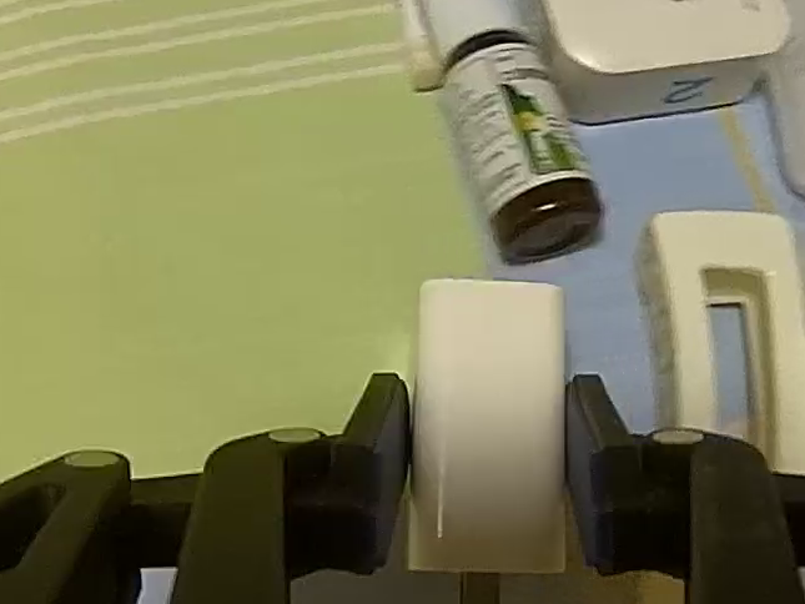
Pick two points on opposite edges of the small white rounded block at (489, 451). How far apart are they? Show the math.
Real size ≈ 4.6 cm
Endpoints: (487, 572), (494, 281)
Size in pixels = √((494 - 487)² + (572 - 281)²) = 291 px
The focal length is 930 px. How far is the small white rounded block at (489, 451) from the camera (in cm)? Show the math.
Distance from the camera = focal length × real size / size in pixels = 930 × 4.6 / 291 = 14.7 cm
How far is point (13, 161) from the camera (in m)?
0.200
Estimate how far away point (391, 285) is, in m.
0.201
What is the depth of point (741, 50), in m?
0.208
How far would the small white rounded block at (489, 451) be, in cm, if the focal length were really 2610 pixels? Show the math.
Distance from the camera = focal length × real size / size in pixels = 2610 × 4.6 / 291 = 41.3 cm
